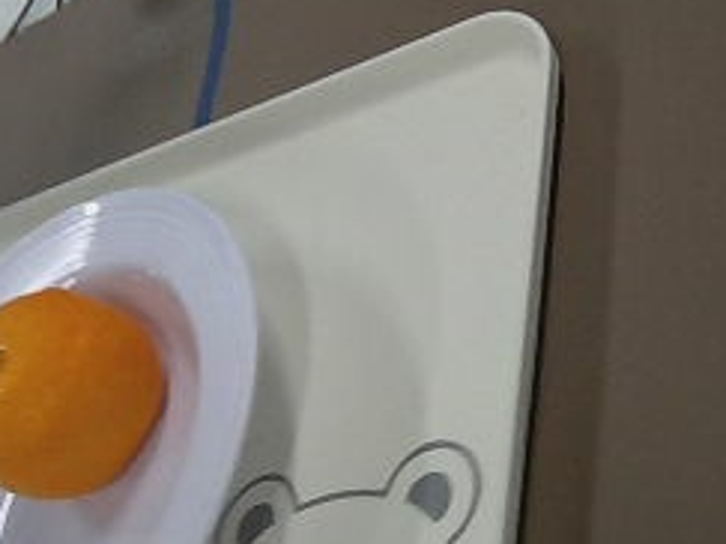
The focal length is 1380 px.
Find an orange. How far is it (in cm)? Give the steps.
Position in the image: (61, 384)
Opposite edges: (8, 487), (100, 303)
Size in pixels = √((100 - 8)² + (487 - 303)²) = 206 px
Actual size ≈ 7.2 cm
Depth = focal length · actual size / size in pixels = 1380 · 7.2 / 206 = 48.2 cm
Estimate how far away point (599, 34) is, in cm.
45.3
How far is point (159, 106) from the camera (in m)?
0.638
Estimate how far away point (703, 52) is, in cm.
41.6
